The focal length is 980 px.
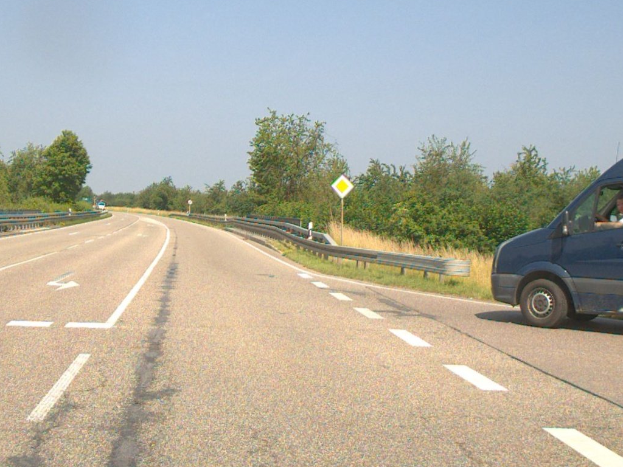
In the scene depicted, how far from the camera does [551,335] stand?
12.4 meters

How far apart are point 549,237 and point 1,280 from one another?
9524 millimetres

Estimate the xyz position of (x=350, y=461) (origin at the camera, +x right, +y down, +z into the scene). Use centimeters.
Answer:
(23, 130, 595)

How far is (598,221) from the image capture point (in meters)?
14.3

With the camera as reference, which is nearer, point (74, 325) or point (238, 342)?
point (238, 342)

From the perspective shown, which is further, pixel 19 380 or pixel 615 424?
pixel 19 380

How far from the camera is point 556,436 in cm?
686

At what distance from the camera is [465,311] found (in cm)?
1482

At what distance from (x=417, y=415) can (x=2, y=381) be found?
337 centimetres

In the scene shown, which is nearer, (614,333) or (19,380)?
(19,380)

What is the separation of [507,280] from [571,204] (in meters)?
1.46

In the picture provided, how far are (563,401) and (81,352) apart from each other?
452 cm

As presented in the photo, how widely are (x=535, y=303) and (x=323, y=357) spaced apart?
19.2 feet

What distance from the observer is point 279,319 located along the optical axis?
1288cm

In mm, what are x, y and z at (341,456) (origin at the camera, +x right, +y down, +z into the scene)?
(178, 1284, 5982)

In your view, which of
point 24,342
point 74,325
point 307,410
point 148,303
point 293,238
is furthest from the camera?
point 293,238

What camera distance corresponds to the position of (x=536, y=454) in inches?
252

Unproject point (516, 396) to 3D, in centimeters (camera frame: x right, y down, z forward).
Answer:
(169, 128, 833)

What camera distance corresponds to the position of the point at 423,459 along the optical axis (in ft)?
19.9

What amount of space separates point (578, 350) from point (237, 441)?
5.81 m

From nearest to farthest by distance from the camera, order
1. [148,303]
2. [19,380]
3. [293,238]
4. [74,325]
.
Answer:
[19,380], [74,325], [148,303], [293,238]

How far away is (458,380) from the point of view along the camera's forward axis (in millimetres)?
8838

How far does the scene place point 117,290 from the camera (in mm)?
16242
